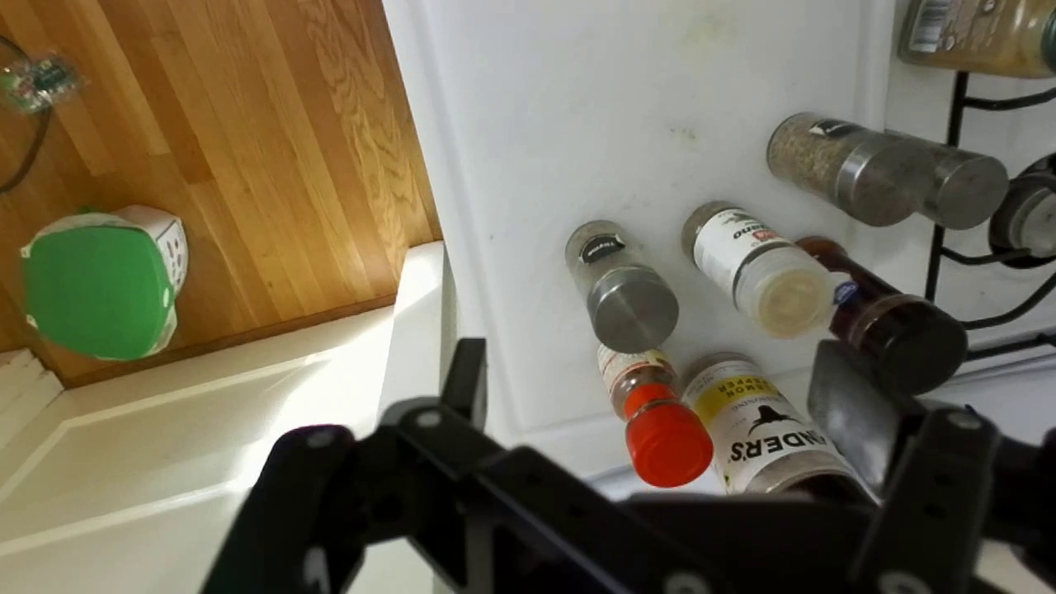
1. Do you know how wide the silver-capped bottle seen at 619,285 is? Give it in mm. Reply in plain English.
To grasp the silver-capped bottle seen at 619,285, the gripper must open about 39 mm.
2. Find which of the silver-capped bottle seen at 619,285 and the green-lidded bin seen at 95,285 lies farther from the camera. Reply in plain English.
Of the silver-capped bottle seen at 619,285 and the green-lidded bin seen at 95,285, the more remote from the camera is the green-lidded bin.
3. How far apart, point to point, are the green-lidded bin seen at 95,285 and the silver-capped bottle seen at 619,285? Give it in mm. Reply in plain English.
Going straight from the green-lidded bin seen at 95,285 to the silver-capped bottle seen at 619,285 covers 1175 mm.
